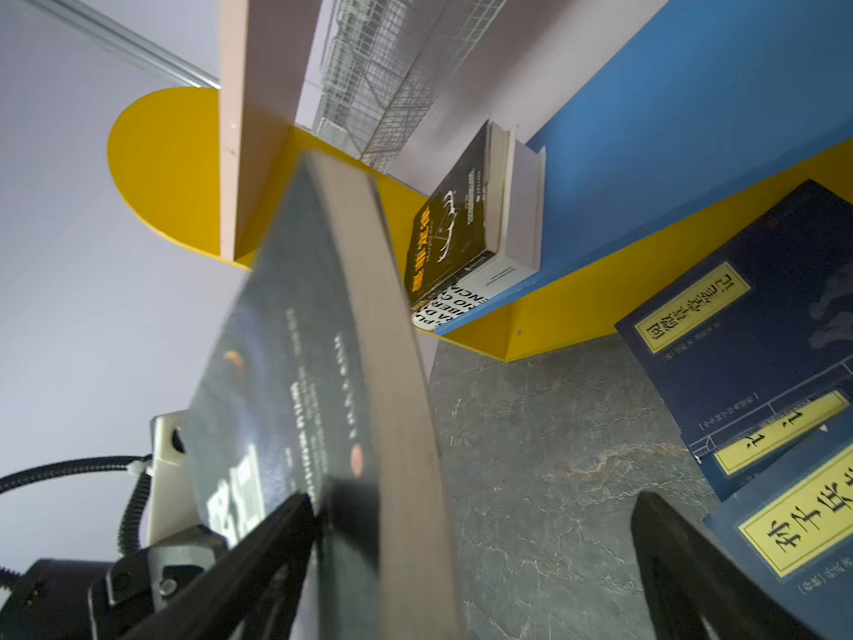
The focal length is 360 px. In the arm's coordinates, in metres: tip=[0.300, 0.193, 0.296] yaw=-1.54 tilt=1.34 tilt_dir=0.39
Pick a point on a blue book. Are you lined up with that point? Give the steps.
Blue book: pixel (777, 329)
Spot straight below the gripper: (467, 513)
Offset right in the picture ≈ 0.037 m
Offset up in the picture ≈ 0.134 m
Picture right, in the arm's axes = (cos(yaw), sin(yaw)) = (cos(-1.54), sin(-1.54)) = (0.031, -1.000)
Picture up, in the arm's axes = (-sin(yaw), cos(yaw)) = (1.000, 0.031)
Move = offset right × picture right + offset up × picture up = 0.037 × (0.031, -1.000) + 0.134 × (1.000, 0.031) = (0.135, -0.033) m
Goal = tip + move = (0.300, 0.193) + (0.135, -0.033) = (0.435, 0.160) m
Distance to move = √(0.135² + (-0.033)²) = 0.139 m
Lined up (within 0.02 m)? 0.139 ≥ 0.02, so no
